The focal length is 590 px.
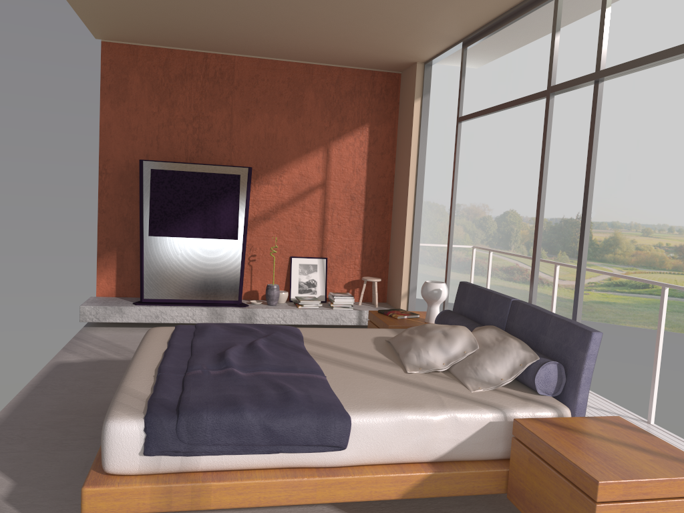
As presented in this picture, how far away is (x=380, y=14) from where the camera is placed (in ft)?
16.9

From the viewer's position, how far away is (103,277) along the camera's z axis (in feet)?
22.4

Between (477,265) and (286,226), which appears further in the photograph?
(477,265)

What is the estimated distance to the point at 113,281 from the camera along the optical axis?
686 centimetres

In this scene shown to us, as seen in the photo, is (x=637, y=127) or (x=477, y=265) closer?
(x=637, y=127)

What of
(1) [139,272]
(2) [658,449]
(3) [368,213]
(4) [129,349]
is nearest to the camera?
(2) [658,449]

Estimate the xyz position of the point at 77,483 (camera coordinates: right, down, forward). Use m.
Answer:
(-1.37, 1.17, 3.05)

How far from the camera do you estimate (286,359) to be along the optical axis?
3.43 metres

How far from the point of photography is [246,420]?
8.37 ft

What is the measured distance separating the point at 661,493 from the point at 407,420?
1042 millimetres

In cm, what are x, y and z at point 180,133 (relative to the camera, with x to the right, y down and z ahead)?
(-187, -142, 685)

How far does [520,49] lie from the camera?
2245 cm

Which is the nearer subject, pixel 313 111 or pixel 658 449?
pixel 658 449

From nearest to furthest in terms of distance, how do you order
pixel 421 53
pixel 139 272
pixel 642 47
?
pixel 421 53 → pixel 139 272 → pixel 642 47

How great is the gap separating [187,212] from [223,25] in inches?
79.2

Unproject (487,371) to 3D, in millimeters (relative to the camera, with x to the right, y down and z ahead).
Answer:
(790, 627, 3223)

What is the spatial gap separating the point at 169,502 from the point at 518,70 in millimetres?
22863

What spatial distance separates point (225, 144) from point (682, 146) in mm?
18709

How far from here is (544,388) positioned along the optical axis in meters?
3.10

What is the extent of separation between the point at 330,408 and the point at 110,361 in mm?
3245

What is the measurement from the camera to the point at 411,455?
277cm

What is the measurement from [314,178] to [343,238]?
2.73 ft

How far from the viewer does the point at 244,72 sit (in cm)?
693
